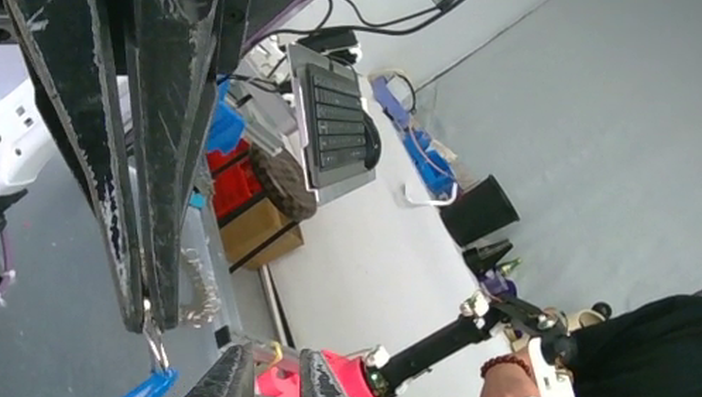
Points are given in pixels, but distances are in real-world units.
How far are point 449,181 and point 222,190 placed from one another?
120.8cm

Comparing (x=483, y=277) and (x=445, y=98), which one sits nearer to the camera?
(x=483, y=277)

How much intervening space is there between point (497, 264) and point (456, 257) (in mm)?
212

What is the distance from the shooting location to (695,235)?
8.635 ft

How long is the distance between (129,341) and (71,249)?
140 millimetres

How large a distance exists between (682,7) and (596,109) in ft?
2.084

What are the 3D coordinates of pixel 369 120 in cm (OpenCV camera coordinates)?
(3.0, -13.5, 110.3)

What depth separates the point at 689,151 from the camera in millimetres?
2792

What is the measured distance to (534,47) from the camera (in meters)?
3.409

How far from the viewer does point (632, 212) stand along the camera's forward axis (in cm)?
277.9

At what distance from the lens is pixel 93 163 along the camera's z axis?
0.130 meters

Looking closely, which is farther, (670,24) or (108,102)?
(670,24)

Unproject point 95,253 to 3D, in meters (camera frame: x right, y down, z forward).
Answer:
(-0.345, 0.074, 0.791)

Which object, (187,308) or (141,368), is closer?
(141,368)

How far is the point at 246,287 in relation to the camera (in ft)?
9.882

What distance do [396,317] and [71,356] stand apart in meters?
2.200

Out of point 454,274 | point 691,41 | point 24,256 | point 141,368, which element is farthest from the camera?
point 691,41

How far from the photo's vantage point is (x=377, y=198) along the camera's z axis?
3104 mm

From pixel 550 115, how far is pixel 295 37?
251.0 cm

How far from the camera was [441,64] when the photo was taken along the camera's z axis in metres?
3.613

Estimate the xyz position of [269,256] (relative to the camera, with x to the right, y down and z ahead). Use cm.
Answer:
(-43.0, 30.3, 311.6)

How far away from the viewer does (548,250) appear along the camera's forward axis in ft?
9.350

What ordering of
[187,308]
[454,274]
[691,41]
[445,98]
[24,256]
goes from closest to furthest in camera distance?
1. [24,256]
2. [187,308]
3. [454,274]
4. [691,41]
5. [445,98]
